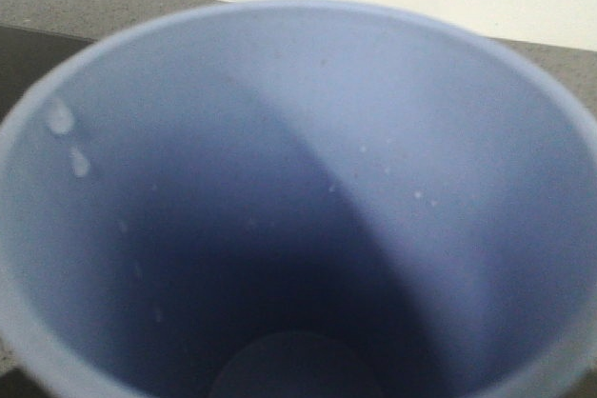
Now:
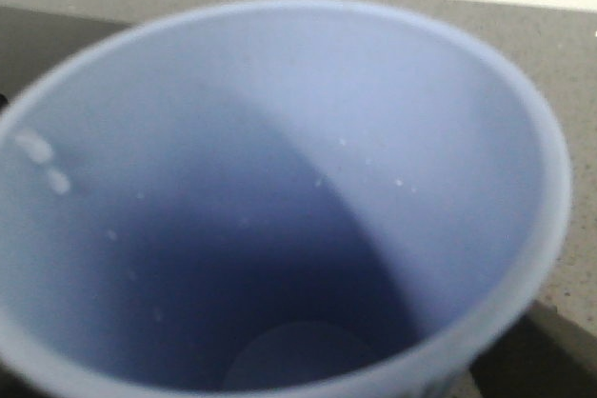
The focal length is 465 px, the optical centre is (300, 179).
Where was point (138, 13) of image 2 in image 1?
[96, 29]
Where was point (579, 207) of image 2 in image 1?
hidden
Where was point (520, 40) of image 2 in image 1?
hidden
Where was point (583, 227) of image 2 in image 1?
hidden
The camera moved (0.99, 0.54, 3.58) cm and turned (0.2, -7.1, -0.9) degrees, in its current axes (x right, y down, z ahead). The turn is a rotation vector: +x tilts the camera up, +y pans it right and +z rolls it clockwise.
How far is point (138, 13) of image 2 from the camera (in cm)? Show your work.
Same point in image 1: (96, 29)
Lens distortion: small
Corrected for the turn = (96, 29) rotated by (-0.2, 7.1, 0.9) degrees = (164, 35)
Disparity in x = 164 - 138 = 26 px
Pixels from centre = 164 - 300 = -136 px
Depth = (focal length * move right - pixels from centre * move ahead) / disparity = (465 * 0.99 - (-136) * 3.58) / 26 = (460.35 - (-486.88)) / 26 = 947.23 / 26 = 36.4 cm
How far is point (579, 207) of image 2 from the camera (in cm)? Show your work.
Same point in image 1: hidden, so can't triangulate
Depth by eye ~ 19.6 cm
